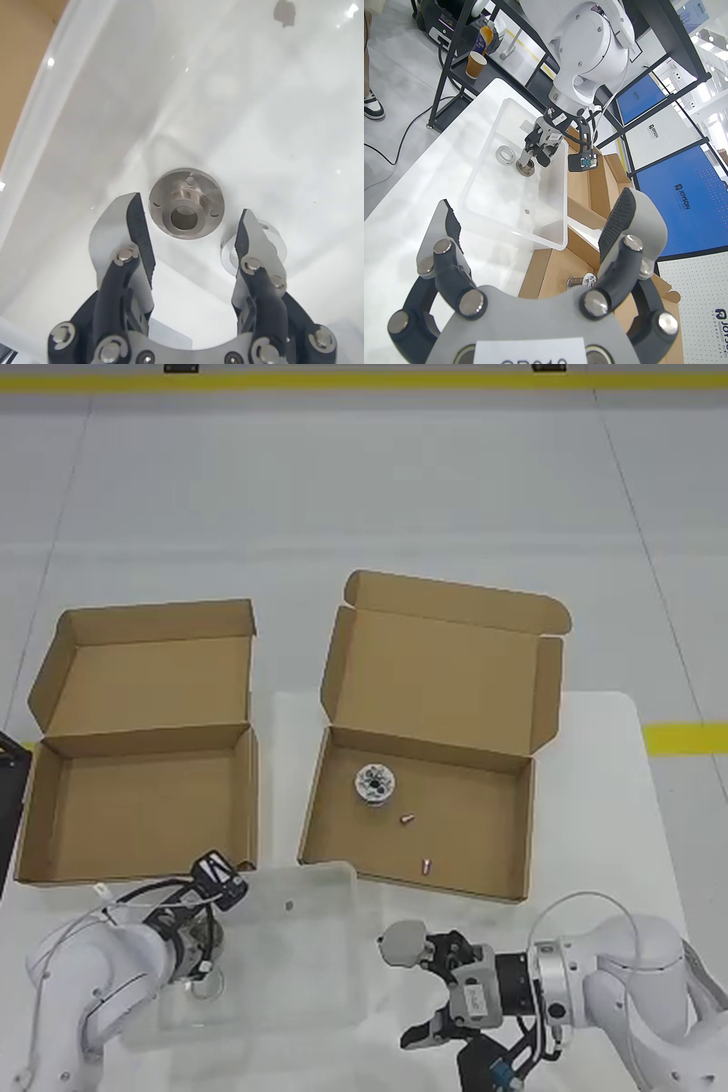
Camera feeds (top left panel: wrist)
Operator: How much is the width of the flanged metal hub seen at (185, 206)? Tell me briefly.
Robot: Somewhere near 55 mm.
